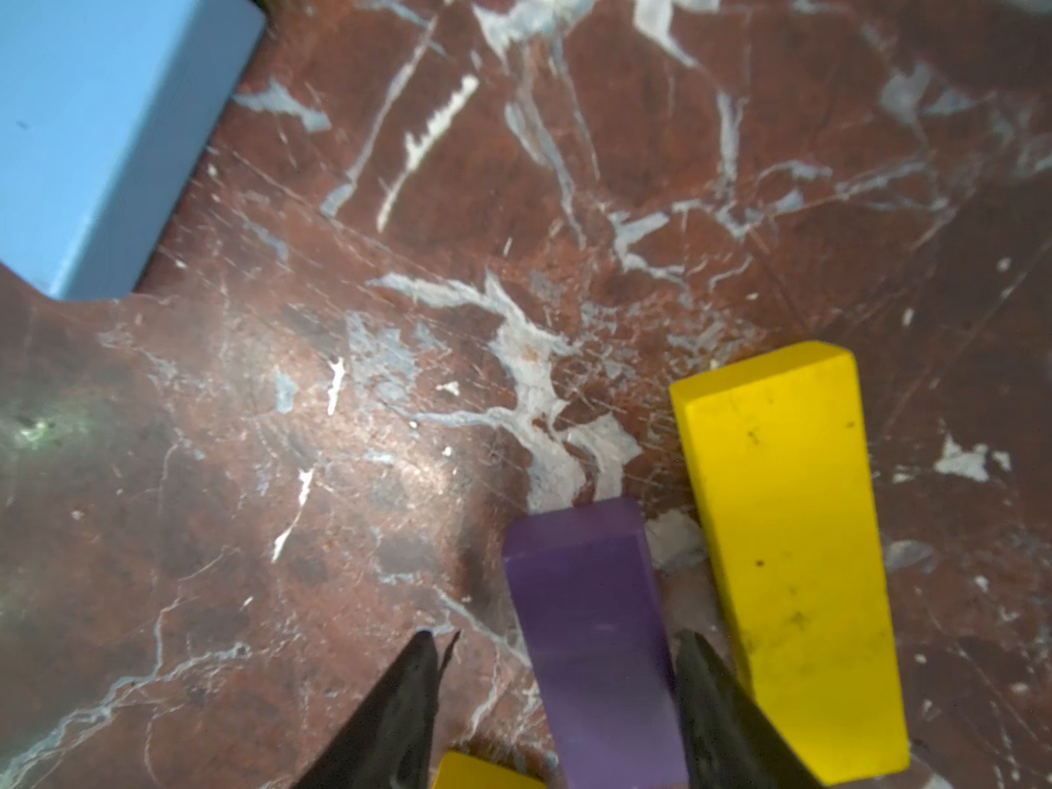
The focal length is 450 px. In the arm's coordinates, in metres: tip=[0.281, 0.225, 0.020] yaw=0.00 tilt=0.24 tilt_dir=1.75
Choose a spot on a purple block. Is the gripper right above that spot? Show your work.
Purple block: pixel (574, 554)
Where the gripper would land: (557, 648)
Gap right in the picture ≈ 0.003 m
Gap up in the picture ≈ 0.022 m
Picture right, in the arm's axes = (cos(yaw), sin(yaw)) = (cos(0.00), sin(0.00)) = (1.000, 0.000)
Picture up, in the arm's axes = (-sin(yaw), cos(yaw)) = (0.000, 1.000)
Move = gap right × picture right + gap up × picture up = 0.003 × (1.000, 0.000) + 0.022 × (0.000, 1.000) = (0.003, 0.022) m
New position = tip + move = (0.281, 0.225) + (0.003, 0.022) = (0.284, 0.247) m
Distance to move = √(0.003² + 0.022²) = 0.022 m
Lined up (within 0.02 m)? 0.022 ≥ 0.02, so no
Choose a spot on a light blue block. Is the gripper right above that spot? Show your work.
Light blue block: pixel (88, 89)
Where the gripper would land: (557, 648)
Gap right in the picture ≈ -0.076 m
Gap up in the picture ≈ 0.099 m
Picture right, in the arm's axes = (cos(yaw), sin(yaw)) = (cos(0.00), sin(0.00)) = (1.000, 0.000)
Picture up, in the arm's axes = (-sin(yaw), cos(yaw)) = (0.000, 1.000)
Move = gap right × picture right + gap up × picture up = -0.076 × (1.000, 0.000) + 0.099 × (0.000, 1.000) = (-0.076, 0.099) m
New position = tip + move = (0.281, 0.225) + (-0.076, 0.099) = (0.205, 0.324) m
Distance to move = √((-0.076)² + 0.099²) = 0.125 m
Lined up (within 0.02 m)? 0.125 ≥ 0.02, so no
